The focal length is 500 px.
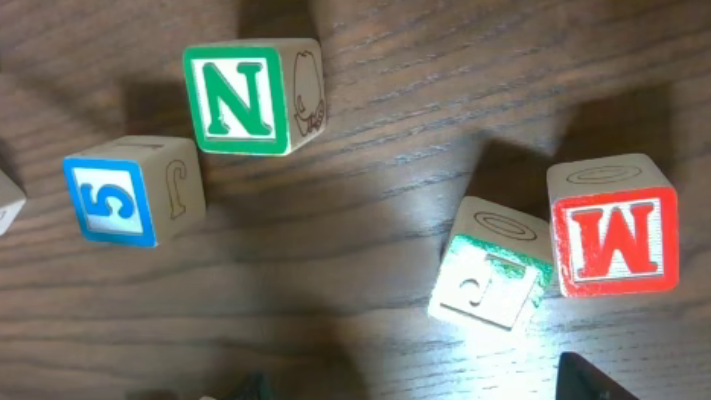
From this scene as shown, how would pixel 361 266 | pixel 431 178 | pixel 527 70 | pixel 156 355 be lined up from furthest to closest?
1. pixel 156 355
2. pixel 361 266
3. pixel 431 178
4. pixel 527 70

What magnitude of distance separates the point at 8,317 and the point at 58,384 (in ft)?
0.141

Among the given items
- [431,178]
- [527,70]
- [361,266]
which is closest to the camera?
[527,70]

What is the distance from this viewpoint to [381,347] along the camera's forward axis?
0.649 feet

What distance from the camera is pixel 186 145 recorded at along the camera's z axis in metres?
0.185

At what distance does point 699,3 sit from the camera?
0.415 ft

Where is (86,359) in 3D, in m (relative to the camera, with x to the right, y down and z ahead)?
(-0.133, 0.080, 0.254)

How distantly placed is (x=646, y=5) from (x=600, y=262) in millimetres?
72

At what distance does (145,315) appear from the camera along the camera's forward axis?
23.0 centimetres

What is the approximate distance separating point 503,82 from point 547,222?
1.89 inches

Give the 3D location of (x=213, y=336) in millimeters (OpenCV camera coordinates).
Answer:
(-62, 61, 223)

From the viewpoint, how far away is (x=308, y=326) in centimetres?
20.5

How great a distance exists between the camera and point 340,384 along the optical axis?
211 mm

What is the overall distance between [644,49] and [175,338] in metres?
0.217

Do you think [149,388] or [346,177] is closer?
[346,177]

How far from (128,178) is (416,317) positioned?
0.111 metres

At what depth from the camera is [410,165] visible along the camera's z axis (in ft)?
0.549

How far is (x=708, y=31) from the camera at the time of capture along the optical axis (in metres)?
0.128

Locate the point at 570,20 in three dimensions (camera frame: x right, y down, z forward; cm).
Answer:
(6.1, -5.1, 13.8)

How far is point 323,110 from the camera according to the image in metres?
0.165

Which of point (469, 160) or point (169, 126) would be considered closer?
point (469, 160)

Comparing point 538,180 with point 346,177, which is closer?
point 538,180

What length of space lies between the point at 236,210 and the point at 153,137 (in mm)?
40
